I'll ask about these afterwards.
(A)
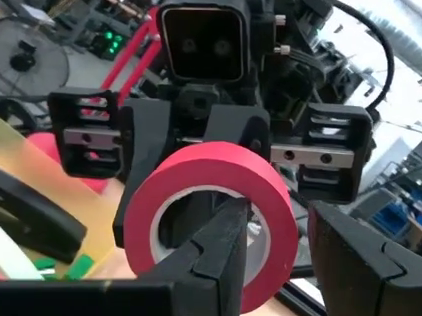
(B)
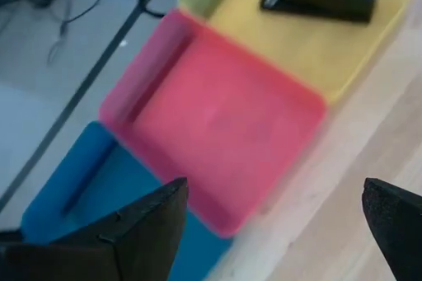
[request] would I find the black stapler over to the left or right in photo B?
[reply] right
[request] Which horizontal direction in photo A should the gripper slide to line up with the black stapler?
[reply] left
